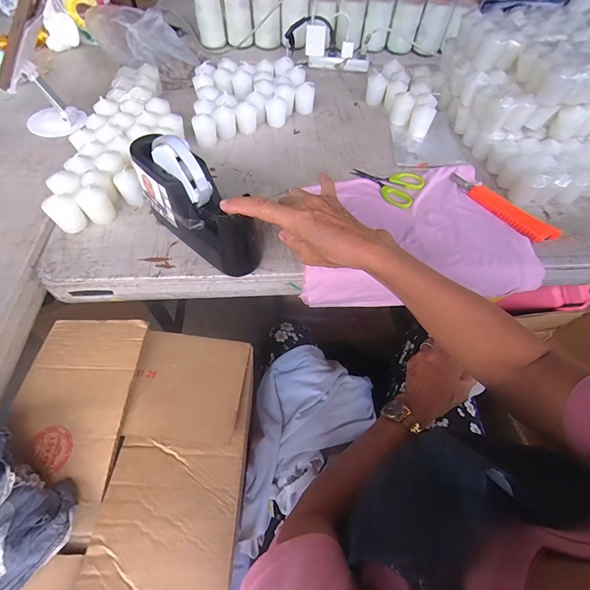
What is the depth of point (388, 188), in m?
0.486
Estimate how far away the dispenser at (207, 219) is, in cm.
37.8
